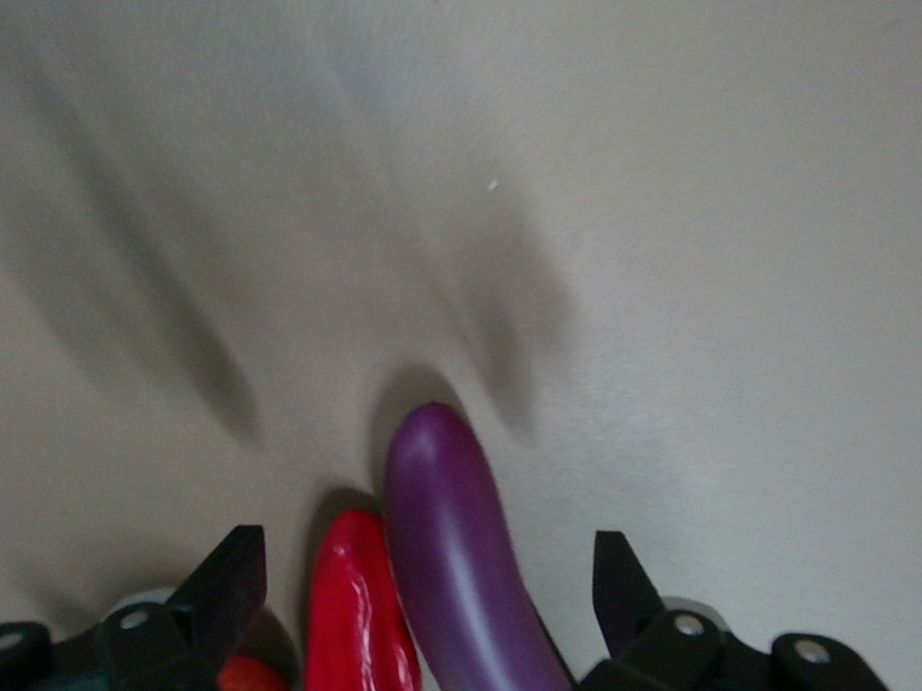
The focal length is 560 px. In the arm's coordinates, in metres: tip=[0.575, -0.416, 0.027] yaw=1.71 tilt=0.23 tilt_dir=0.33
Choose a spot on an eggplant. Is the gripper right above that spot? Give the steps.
Eggplant: at (458, 562)
Going straight down, the gripper lands at: (430, 562)
Offset right in the image ≈ 0.008 m
Offset up in the image ≈ 0.003 m
Image right, in the arm's axes = (cos(yaw), sin(yaw)) = (cos(1.71), sin(1.71)) = (-0.139, 0.990)
Image up, in the arm's axes = (-sin(yaw), cos(yaw)) = (-0.990, -0.139)
Move = offset right · image right + offset up · image up = 0.008 · (-0.139, 0.990) + 0.003 · (-0.990, -0.139) = (-0.004, 0.008) m
New position = tip + move = (0.575, -0.416) + (-0.004, 0.008) = (0.571, -0.408) m
Length of the move = √((-0.004)² + 0.008²) = 0.009 m
Lined up (within 0.02 m)? 0.009 < 0.02, so yes
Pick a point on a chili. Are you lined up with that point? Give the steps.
Chili: at (359, 605)
Going straight down, the gripper lands at: (430, 562)
Offset right in the image ≈ -0.023 m
Offset up in the image ≈ -0.018 m
Image right, in the arm's axes = (cos(yaw), sin(yaw)) = (cos(1.71), sin(1.71)) = (-0.139, 0.990)
Image up, in the arm's axes = (-sin(yaw), cos(yaw)) = (-0.990, -0.139)
Move = offset right · image right + offset up · image up = -0.023 · (-0.139, 0.990) + (-0.018) · (-0.990, -0.139) = (0.021, -0.020) m
New position = tip + move = (0.575, -0.416) + (0.021, -0.020) = (0.596, -0.436) m
Length of the move = √(0.021² + (-0.020)²) = 0.029 m
Lined up (within 0.02 m)? 0.029 ≥ 0.02, so no
